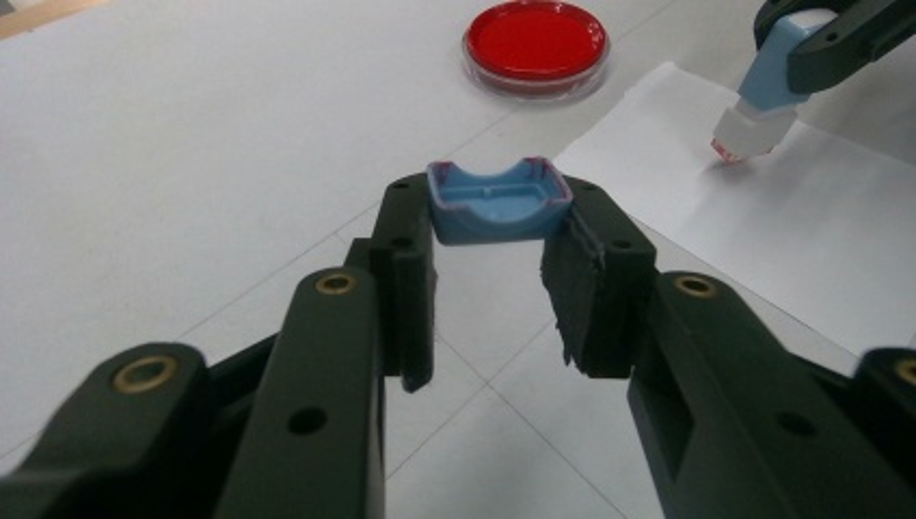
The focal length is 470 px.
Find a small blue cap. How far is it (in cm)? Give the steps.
Pixel: (497, 200)
Opposite edges: (431, 204), (571, 198)
Size in pixels = sqrt((571 - 431)^2 + (204 - 198)^2) = 140 px
Real size: about 3.1 cm
Depth = focal length * real size / size in pixels = 470 * 3.1 / 140 = 10.4 cm
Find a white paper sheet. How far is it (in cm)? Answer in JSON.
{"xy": [798, 217], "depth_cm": 19.4}
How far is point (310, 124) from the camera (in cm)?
24.3
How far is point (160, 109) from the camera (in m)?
0.256
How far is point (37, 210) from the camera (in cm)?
21.5
